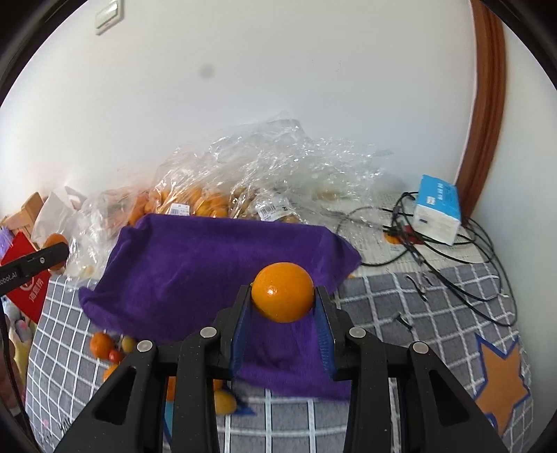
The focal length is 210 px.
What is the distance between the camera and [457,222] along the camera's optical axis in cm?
26.6

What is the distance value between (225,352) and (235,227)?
0.884 feet

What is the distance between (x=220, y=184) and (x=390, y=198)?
34.0 centimetres

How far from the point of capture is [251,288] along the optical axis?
0.113 meters

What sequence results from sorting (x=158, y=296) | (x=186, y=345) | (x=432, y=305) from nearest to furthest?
(x=186, y=345) < (x=432, y=305) < (x=158, y=296)

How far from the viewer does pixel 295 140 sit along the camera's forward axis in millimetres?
355

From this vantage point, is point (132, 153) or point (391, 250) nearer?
point (391, 250)

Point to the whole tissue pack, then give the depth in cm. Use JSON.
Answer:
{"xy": [439, 213], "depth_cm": 28.3}

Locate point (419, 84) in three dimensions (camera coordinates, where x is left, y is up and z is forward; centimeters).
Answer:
(-26.6, 29.7, 27.1)

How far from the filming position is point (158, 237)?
0.341m

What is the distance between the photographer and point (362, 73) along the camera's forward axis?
282mm

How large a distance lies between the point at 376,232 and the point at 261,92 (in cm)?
31.7

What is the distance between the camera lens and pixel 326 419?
15.1 cm

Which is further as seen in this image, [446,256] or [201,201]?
[201,201]

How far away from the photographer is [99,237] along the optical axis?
1.032ft

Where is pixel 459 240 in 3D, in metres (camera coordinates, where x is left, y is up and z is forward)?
(-0.341, -0.006, 0.308)

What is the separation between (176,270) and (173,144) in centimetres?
27.5

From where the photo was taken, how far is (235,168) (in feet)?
1.232
